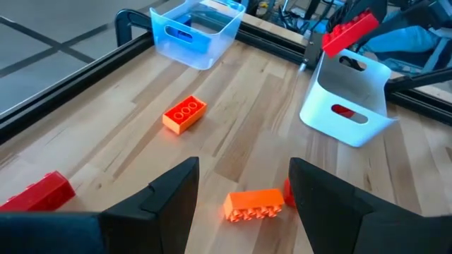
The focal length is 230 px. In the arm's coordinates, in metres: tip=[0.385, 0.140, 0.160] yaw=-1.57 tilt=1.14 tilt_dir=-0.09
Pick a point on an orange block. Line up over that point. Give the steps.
Orange block: pixel (181, 116)
Where the gripper would land: below the picture
Error right in the picture ≈ -0.053 m
Error up in the picture ≈ 0.185 m
Picture right, in the arm's axes = (cos(yaw), sin(yaw)) = (cos(-1.57), sin(-1.57)) = (0.001, -1.000)
Picture up, in the arm's axes = (-sin(yaw), cos(yaw)) = (1.000, 0.001)
Move = error right · picture right + error up · picture up = -0.053 · (0.001, -1.000) + 0.185 · (1.000, 0.001) = (0.185, 0.053) m
Goal = tip + move = (0.385, 0.140) + (0.185, 0.053) = (0.570, 0.193) m
Distance to move = √(0.185² + 0.053²) = 0.192 m
Lined up already (within 0.02 m)? 0.192 ≥ 0.02, so no
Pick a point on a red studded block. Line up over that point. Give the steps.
Red studded block: pixel (347, 32)
Where the gripper would land: below the picture
Error right in the picture ≈ 0.145 m
Error up in the picture ≈ 0.230 m
Picture right, in the arm's axes = (cos(yaw), sin(yaw)) = (cos(-1.57), sin(-1.57)) = (0.001, -1.000)
Picture up, in the arm's axes = (-sin(yaw), cos(yaw)) = (1.000, 0.001)
Move = error right · picture right + error up · picture up = 0.145 · (0.001, -1.000) + 0.230 · (1.000, 0.001) = (0.230, -0.145) m
Goal = tip + move = (0.385, 0.140) + (0.230, -0.145) = (0.615, -0.005) m
Distance to move = √(0.230² + (-0.145)²) = 0.272 m
Lined up already (within 0.02 m)? 0.272 ≥ 0.02, so no
